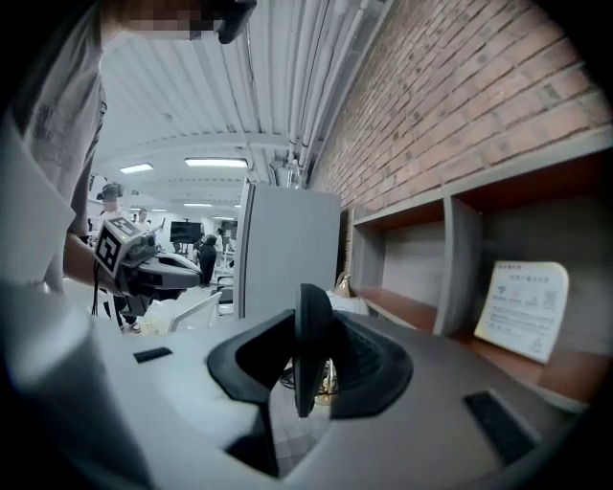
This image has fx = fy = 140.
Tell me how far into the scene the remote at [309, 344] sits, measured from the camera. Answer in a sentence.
In camera coordinates, the remote at [309, 344] has a depth of 82 mm.
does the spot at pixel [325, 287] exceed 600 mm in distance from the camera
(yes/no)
Yes
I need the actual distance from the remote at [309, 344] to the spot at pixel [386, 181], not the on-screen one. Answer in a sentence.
The straight-line distance between the remote at [309, 344] and the spot at pixel [386, 181] is 612 mm.
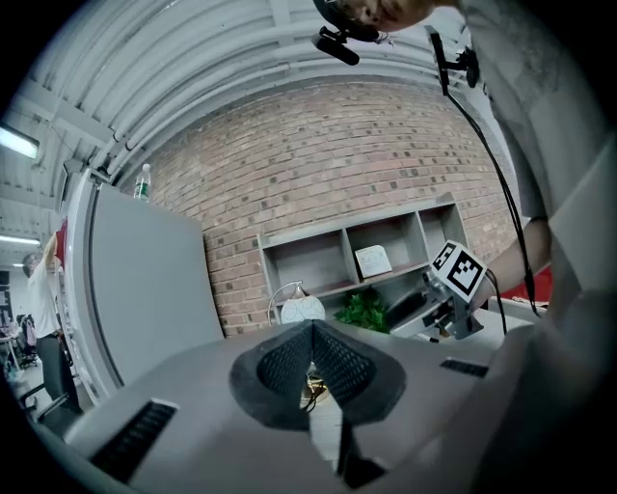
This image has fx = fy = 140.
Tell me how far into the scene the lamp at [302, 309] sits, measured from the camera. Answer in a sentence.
In camera coordinates, the lamp at [302, 309] has a depth of 376 mm.
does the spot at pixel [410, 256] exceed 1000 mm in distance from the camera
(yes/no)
No
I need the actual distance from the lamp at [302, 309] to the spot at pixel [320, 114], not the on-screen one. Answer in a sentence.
The straight-line distance between the lamp at [302, 309] and the spot at pixel [320, 114] is 1069 mm.
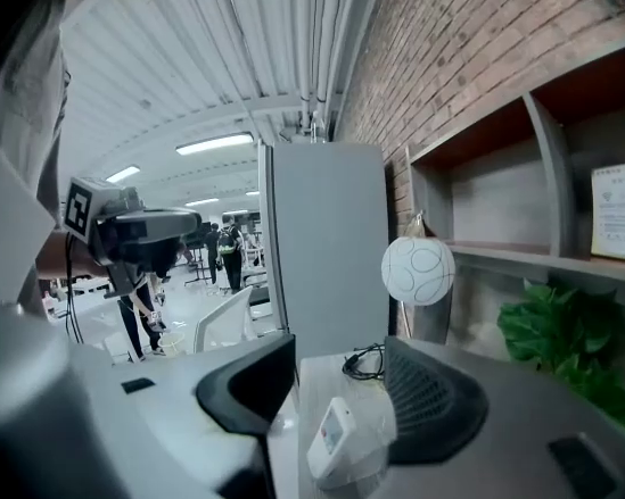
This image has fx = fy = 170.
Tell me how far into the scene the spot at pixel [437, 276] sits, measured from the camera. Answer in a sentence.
In camera coordinates, the spot at pixel [437, 276] has a depth of 217 mm.
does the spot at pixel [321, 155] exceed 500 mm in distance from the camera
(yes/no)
Yes
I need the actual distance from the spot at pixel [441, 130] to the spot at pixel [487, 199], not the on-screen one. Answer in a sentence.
The straight-line distance between the spot at pixel [441, 130] and the spot at pixel [487, 199] is 287 mm.
